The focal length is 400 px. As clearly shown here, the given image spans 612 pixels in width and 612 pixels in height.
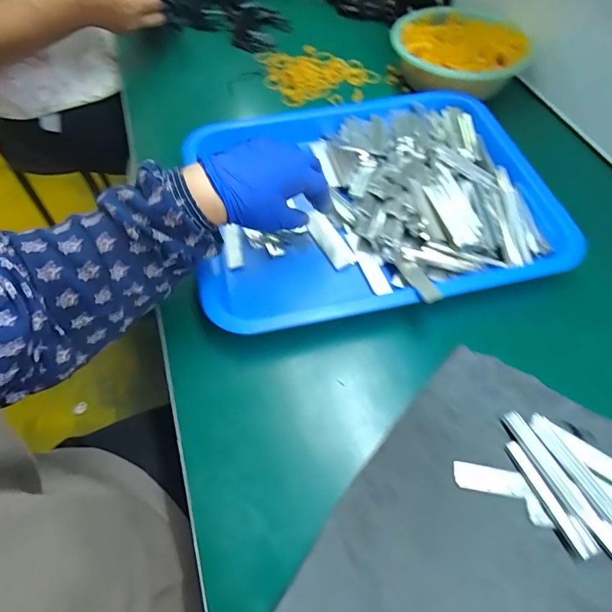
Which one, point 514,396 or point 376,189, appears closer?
point 514,396

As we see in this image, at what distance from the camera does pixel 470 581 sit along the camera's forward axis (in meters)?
0.283

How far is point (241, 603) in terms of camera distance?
0.920ft

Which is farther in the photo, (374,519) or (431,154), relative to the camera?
(431,154)

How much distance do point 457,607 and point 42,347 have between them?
34.6 centimetres

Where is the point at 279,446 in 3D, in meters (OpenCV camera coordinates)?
(-0.022, 0.116, 0.333)

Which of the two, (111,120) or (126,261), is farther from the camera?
(111,120)

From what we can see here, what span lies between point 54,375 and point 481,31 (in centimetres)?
67.8

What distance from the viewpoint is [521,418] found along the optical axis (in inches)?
13.55

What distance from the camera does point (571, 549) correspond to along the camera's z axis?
0.968 feet

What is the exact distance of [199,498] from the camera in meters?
0.320

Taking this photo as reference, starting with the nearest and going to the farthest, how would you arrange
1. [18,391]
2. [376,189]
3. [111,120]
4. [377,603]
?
1. [377,603]
2. [18,391]
3. [376,189]
4. [111,120]

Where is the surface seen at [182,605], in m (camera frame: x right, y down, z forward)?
(-0.106, 0.256, 0.347)

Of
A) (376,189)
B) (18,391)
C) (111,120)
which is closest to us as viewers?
(18,391)

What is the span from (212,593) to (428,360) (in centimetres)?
24.7

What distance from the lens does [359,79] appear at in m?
0.621

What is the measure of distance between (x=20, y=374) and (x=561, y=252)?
1.598 ft

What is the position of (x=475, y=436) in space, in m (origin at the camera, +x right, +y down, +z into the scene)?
(0.141, 0.108, 0.337)

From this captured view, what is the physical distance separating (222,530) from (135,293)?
199mm

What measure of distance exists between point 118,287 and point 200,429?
5.31 inches

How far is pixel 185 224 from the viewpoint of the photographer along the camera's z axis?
306mm

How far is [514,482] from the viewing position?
31.8 centimetres

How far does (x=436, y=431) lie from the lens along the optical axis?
13.32 inches
